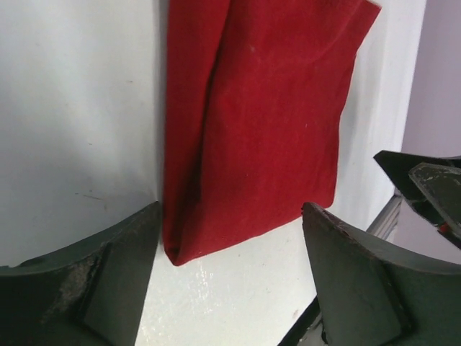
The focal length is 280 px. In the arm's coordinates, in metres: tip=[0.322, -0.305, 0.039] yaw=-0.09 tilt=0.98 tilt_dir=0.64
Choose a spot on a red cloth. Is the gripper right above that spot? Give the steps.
Red cloth: pixel (260, 68)
Spot straight below the gripper: (213, 198)
Gap right in the image ≈ 0.033 m
Gap up in the image ≈ 0.069 m
Image right, in the arm's axes = (cos(yaw), sin(yaw)) = (cos(-0.09), sin(-0.09)) = (0.996, -0.090)
Image up, in the arm's axes = (-sin(yaw), cos(yaw)) = (0.090, 0.996)
Move = gap right · image right + gap up · image up = 0.033 · (0.996, -0.090) + 0.069 · (0.090, 0.996) = (0.039, 0.066) m
Target = tip + move = (0.322, -0.305) + (0.039, 0.066) = (0.361, -0.239) m
Distance to move = √(0.039² + 0.066²) = 0.077 m
Lined up (within 0.02 m)? 0.077 ≥ 0.02, so no
